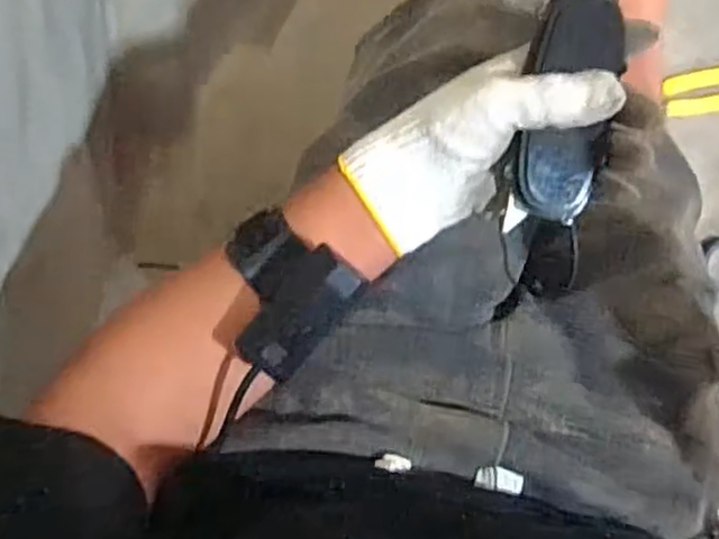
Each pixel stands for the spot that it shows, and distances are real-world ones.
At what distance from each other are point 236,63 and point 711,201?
0.543 m

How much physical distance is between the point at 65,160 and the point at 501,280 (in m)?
0.381

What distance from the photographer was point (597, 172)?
0.419 m

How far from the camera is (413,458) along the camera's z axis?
1.377ft

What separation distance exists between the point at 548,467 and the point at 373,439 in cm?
9.8

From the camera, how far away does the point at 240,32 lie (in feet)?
2.548

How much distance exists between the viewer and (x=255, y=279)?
41.1 cm

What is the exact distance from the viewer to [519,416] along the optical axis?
1.382 ft

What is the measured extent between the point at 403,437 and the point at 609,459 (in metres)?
0.122

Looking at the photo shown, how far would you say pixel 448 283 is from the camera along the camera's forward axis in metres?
0.455

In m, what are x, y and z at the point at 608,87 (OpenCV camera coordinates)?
(0.128, -0.094, 0.376)

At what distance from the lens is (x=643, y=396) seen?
1.481ft

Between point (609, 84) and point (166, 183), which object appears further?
point (166, 183)

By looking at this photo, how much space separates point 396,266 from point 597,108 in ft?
0.473

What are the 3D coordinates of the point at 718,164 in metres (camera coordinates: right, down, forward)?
(0.405, -0.118, 0.814)

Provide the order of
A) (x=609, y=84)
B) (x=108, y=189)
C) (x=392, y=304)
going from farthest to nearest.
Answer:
(x=108, y=189)
(x=392, y=304)
(x=609, y=84)

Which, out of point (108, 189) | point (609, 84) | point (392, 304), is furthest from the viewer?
point (108, 189)

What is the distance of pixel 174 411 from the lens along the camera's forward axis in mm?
421

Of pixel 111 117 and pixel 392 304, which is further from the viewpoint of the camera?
pixel 111 117

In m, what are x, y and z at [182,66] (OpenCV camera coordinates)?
(-0.172, -0.202, 0.773)

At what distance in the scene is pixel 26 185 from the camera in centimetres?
57.3

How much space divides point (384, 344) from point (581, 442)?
0.127 meters
